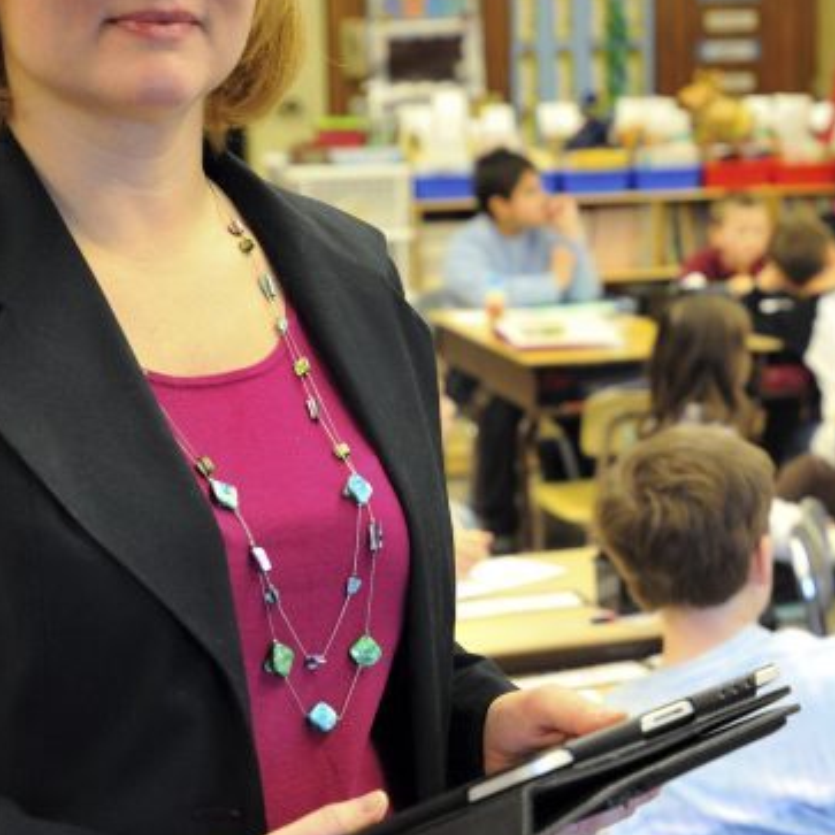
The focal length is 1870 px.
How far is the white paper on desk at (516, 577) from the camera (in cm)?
331.1
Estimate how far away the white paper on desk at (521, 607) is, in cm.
314.6
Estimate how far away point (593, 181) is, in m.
7.391
